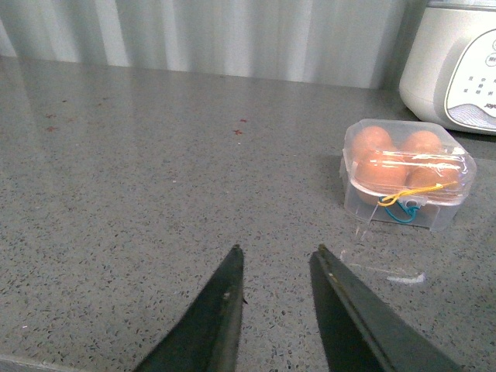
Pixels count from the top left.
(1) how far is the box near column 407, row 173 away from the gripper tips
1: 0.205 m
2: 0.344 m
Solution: 1
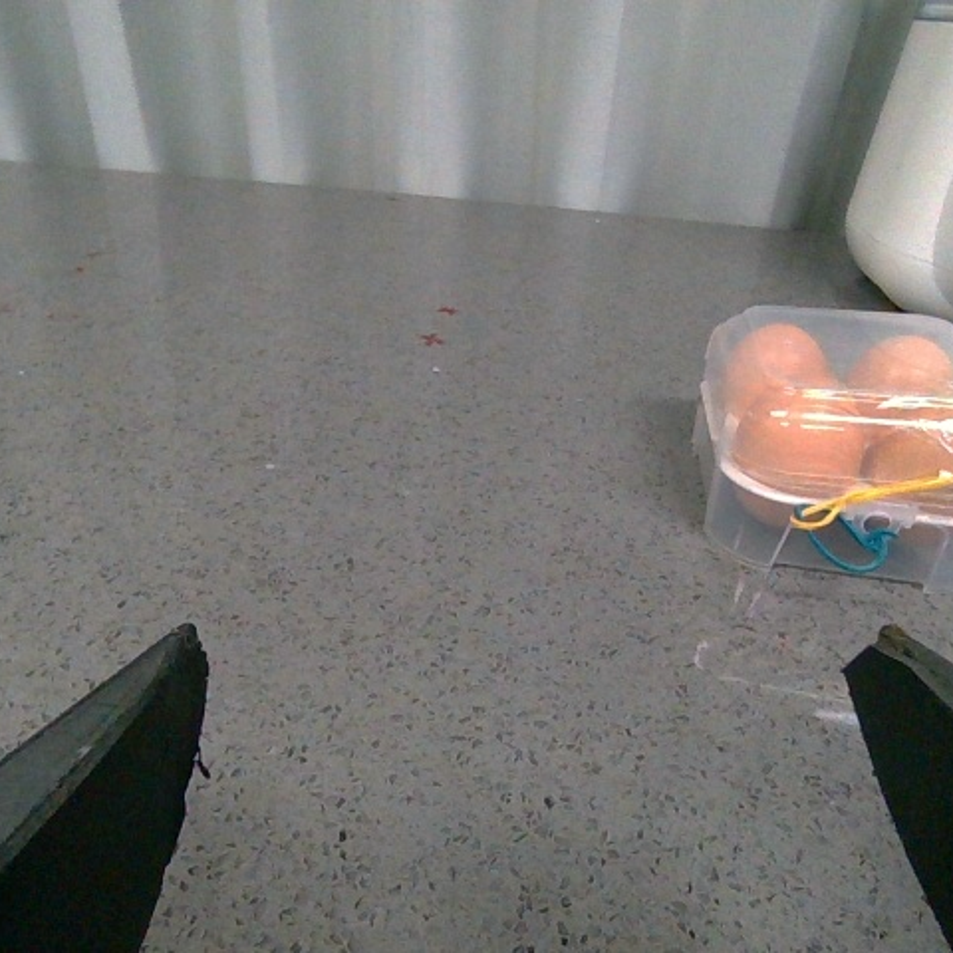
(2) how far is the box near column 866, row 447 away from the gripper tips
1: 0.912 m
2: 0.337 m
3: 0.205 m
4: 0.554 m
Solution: 3
